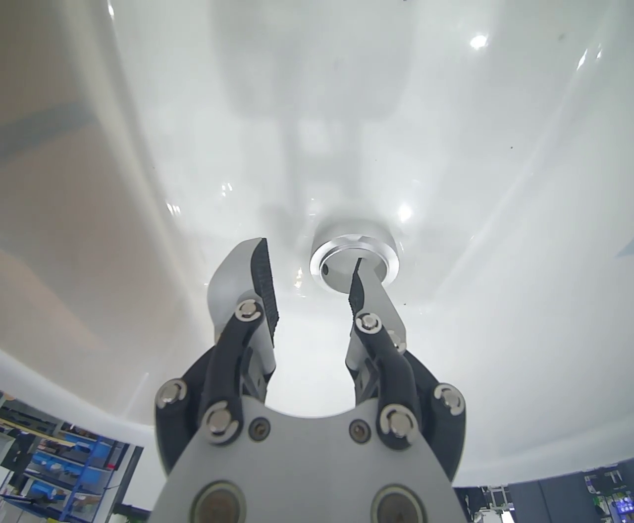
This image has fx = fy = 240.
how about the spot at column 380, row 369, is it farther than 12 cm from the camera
Nope
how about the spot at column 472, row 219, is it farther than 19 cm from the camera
Nope
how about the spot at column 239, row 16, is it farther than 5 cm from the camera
Yep
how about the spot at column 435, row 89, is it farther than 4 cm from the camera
Yep
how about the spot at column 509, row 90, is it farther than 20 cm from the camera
Nope
